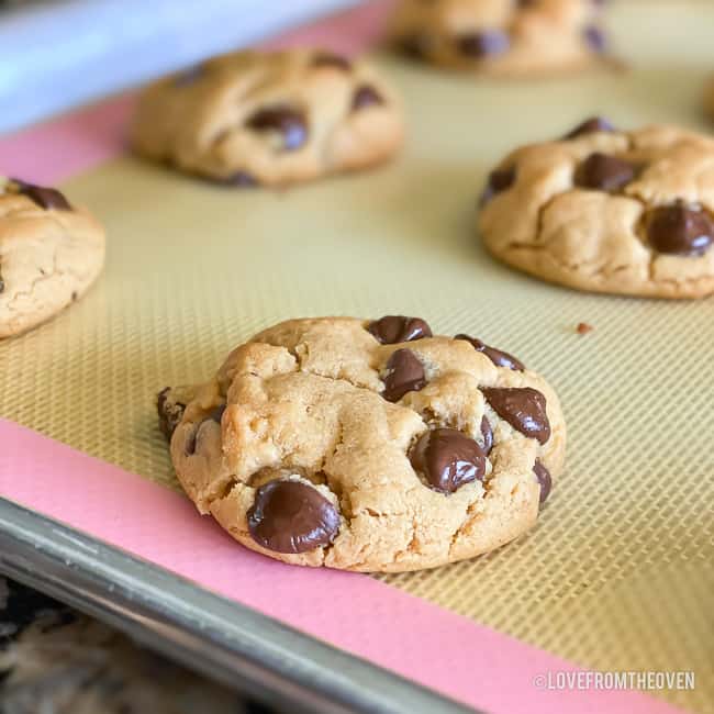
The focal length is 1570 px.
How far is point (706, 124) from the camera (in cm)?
39.5
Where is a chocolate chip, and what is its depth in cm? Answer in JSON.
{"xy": [292, 517], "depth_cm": 23.0}
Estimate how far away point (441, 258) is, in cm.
32.3
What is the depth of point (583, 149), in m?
0.32
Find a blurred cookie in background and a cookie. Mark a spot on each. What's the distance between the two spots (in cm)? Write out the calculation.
Blurred cookie in background: at (270, 118), depth ≈ 34.8 cm
Cookie: at (367, 444), depth ≈ 23.7 cm
Gap across the image ≈ 6.9 cm
Depth gap = 34.8 - 23.7 = 11.1 cm
Distance = sqrt(gap across the image^2 + depth gap^2) = sqrt(6.9^2 + 11.1^2) = 13.1 cm
